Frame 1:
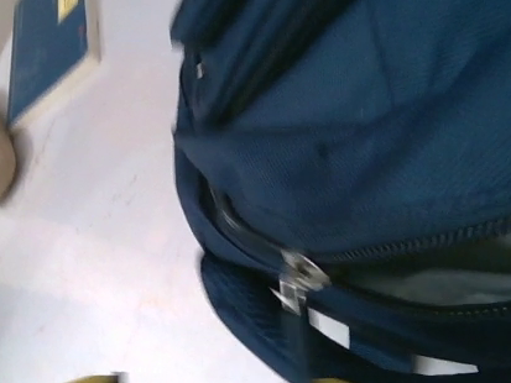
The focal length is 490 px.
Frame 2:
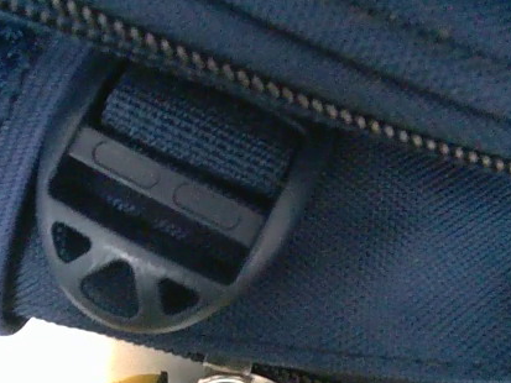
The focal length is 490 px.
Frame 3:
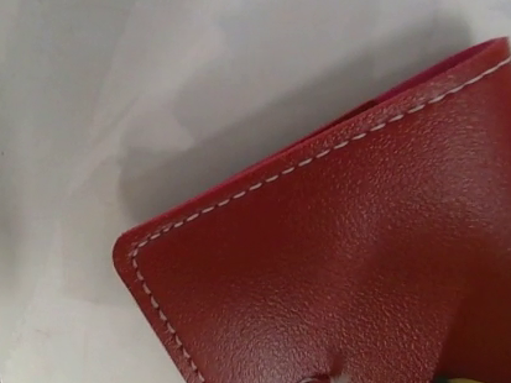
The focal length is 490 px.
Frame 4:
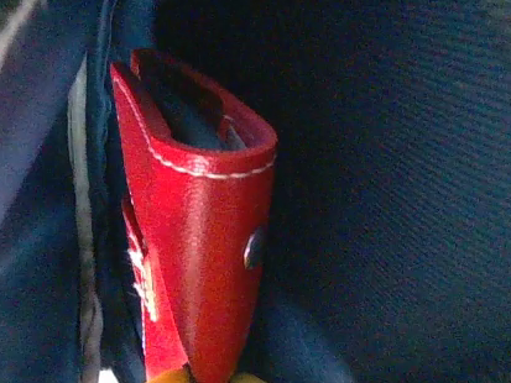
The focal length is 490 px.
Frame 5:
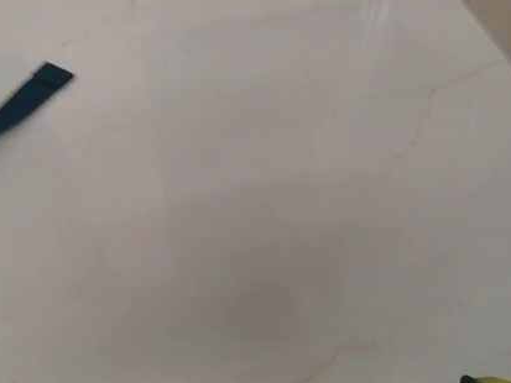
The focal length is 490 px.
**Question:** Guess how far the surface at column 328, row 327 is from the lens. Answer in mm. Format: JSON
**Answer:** {"value_mm": 234}

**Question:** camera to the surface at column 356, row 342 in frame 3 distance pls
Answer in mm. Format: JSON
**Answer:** {"value_mm": 91}

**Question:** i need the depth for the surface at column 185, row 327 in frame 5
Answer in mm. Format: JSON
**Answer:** {"value_mm": 227}

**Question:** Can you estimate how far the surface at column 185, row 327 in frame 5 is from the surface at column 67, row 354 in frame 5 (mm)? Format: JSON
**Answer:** {"value_mm": 56}

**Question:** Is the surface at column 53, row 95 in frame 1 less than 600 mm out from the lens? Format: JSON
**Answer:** {"value": true}

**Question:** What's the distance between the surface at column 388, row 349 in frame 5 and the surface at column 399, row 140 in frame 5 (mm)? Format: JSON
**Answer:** {"value_mm": 133}

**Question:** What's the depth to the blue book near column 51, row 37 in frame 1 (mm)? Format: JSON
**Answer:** {"value_mm": 462}

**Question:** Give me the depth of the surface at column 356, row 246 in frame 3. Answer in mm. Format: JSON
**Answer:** {"value_mm": 88}

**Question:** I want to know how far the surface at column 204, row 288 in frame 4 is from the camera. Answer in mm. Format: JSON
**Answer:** {"value_mm": 70}

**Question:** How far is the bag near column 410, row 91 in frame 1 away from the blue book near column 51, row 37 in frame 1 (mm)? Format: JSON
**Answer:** {"value_mm": 402}

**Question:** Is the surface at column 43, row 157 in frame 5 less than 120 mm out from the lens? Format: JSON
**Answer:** {"value": false}

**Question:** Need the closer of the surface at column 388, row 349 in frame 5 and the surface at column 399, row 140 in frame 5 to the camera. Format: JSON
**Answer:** {"value": "surface at column 388, row 349 in frame 5"}

